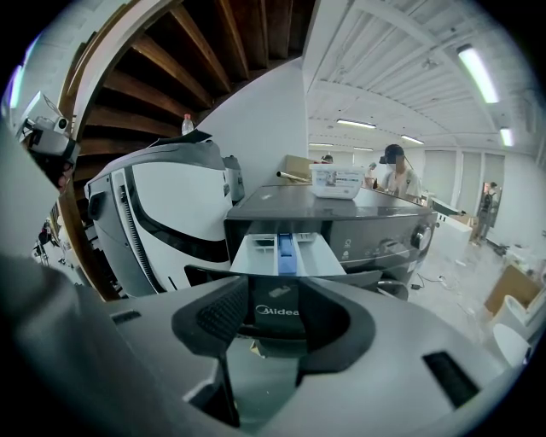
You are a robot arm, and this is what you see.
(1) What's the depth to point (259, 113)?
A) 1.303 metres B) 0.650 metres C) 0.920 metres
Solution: A
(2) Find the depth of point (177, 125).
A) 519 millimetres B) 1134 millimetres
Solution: B
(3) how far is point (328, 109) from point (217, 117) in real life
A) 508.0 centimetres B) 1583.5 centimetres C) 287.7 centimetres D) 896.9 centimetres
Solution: C
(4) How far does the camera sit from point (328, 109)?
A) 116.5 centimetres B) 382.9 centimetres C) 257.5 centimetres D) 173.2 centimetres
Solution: C
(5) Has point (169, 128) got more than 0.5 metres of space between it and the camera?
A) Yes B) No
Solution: A
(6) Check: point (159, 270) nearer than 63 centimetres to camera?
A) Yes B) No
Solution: A
